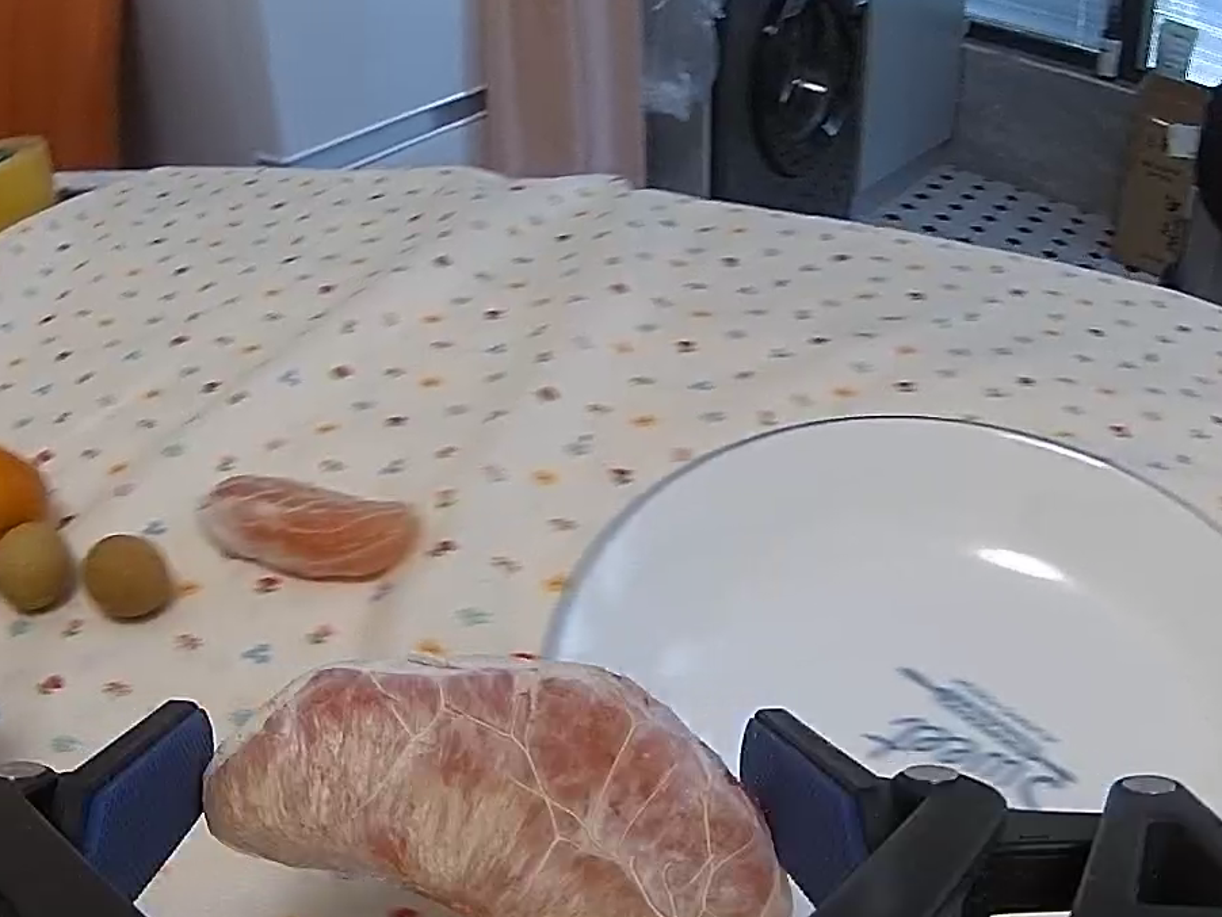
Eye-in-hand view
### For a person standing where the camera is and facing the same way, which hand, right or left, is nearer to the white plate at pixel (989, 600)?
Right.

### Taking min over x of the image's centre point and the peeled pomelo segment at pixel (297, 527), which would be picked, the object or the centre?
The object.

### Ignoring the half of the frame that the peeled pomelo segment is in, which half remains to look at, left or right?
Right.

